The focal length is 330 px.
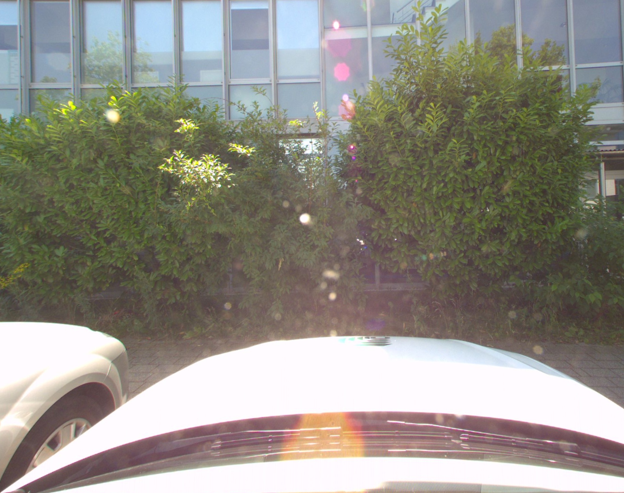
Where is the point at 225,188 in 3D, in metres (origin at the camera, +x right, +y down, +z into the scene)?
(-0.87, -0.60, 3.49)

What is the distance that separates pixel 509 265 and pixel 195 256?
4200mm

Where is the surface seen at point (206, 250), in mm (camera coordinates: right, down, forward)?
(-1316, 35, 4475)

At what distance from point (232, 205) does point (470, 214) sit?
2.65m

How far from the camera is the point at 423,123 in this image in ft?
12.0

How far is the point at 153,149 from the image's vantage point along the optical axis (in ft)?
14.1

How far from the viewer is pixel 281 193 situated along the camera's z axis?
12.8 ft

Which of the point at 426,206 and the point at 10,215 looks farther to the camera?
the point at 10,215

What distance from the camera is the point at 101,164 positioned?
14.4ft

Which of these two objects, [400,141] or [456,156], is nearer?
[456,156]

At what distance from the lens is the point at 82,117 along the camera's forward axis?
13.8 feet

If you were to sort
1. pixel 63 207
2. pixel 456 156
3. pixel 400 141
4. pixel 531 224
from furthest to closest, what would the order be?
1. pixel 63 207
2. pixel 531 224
3. pixel 400 141
4. pixel 456 156

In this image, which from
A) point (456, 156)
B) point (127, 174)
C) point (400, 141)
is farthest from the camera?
point (127, 174)

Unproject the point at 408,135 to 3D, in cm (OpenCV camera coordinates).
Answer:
(117, -131, 369)

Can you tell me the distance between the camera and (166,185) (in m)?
4.12

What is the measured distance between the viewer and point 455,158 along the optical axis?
3.59 m

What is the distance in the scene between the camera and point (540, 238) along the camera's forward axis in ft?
12.0

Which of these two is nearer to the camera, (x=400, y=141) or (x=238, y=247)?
(x=400, y=141)

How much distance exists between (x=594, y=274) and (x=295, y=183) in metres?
4.14

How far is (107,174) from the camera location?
4311 mm

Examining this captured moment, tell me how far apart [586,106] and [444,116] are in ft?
5.98

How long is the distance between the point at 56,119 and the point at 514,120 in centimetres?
570

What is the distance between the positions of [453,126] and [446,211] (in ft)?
3.59
